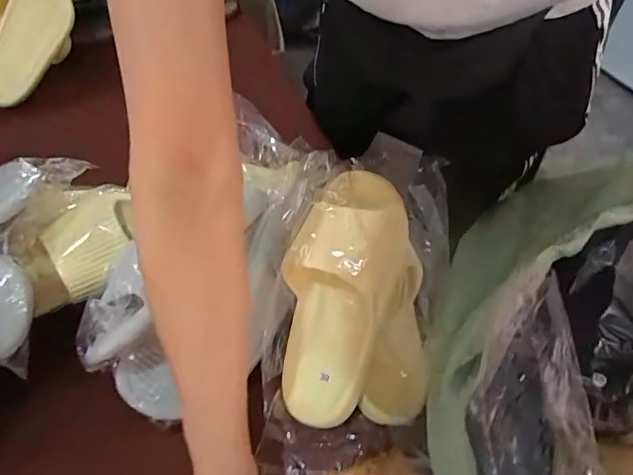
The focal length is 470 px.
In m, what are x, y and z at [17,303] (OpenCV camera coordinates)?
(-0.282, 0.062, 0.447)

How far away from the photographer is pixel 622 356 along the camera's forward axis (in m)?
0.458

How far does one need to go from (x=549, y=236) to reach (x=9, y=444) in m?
0.584

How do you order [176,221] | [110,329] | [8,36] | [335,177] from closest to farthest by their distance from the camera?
[176,221] < [110,329] < [335,177] < [8,36]

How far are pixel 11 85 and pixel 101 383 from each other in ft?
2.067

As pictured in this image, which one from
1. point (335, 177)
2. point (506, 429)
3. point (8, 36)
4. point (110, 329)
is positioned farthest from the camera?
point (8, 36)

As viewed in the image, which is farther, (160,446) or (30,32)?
(30,32)

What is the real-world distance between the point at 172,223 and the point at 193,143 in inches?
1.90

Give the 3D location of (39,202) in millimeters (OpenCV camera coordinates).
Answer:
(-299, -38, 510)

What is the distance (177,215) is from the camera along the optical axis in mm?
276

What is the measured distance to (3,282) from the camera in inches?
17.26

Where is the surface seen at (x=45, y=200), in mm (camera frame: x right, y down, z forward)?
(-295, -40, 516)

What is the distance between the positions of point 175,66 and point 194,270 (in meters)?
0.117

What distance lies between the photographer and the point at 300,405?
0.463 meters

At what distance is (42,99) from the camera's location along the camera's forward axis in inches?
35.60

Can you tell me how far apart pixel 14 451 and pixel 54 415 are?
0.046 m

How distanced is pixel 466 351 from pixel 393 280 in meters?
0.118

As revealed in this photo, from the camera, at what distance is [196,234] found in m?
0.284

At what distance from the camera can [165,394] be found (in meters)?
0.463

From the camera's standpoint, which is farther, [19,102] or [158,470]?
[19,102]

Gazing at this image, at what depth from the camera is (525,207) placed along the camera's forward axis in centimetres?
57.2

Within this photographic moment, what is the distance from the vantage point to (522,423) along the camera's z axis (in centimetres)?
32.6

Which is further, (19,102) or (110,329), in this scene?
(19,102)
